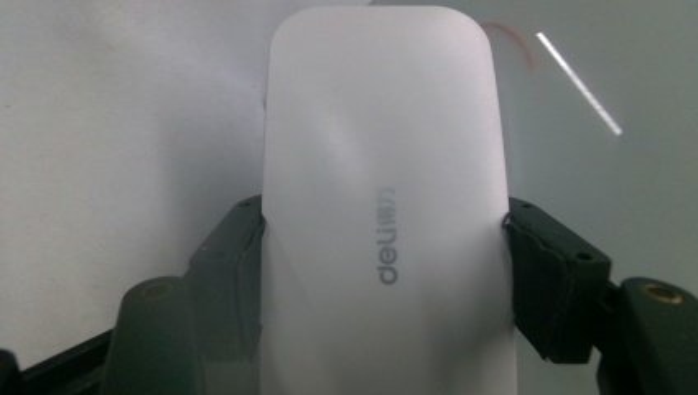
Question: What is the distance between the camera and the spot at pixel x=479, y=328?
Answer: Approx. 2.8 in

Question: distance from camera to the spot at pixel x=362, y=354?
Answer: Approx. 2.8 in

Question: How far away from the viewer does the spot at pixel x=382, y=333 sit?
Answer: Approx. 2.8 in

